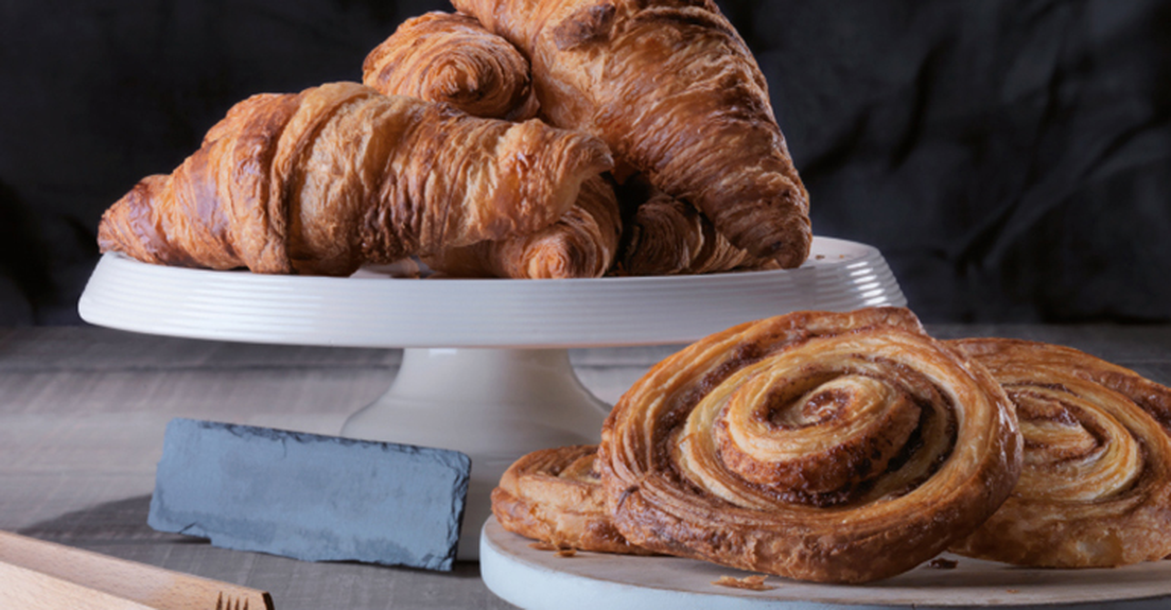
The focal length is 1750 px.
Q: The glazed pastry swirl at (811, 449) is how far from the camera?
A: Around 45.1 centimetres.
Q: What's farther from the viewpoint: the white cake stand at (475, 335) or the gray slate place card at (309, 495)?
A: The more distant is the gray slate place card.
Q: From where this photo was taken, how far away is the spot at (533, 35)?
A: Somewhere near 63.3 centimetres.
